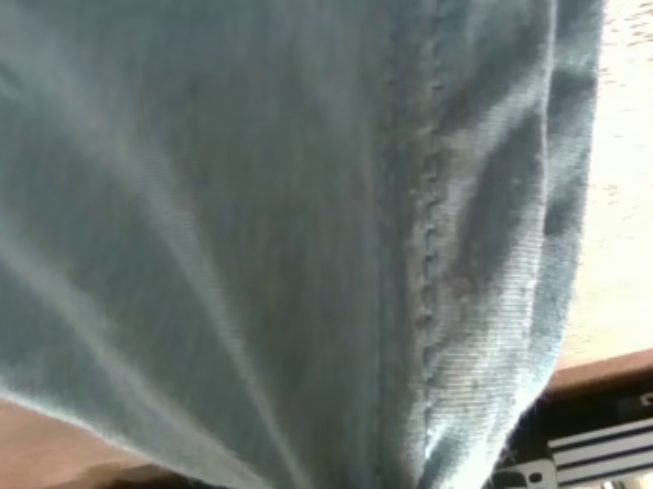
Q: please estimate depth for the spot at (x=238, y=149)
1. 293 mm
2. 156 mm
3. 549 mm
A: 2
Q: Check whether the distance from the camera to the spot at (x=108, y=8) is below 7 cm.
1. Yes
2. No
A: 2
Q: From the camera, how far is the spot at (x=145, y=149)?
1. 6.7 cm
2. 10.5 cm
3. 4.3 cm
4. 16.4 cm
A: 4
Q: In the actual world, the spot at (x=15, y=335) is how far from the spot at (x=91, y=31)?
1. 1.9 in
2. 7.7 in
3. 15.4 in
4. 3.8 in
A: 4
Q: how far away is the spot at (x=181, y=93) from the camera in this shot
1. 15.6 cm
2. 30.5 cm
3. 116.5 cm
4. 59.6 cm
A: 1
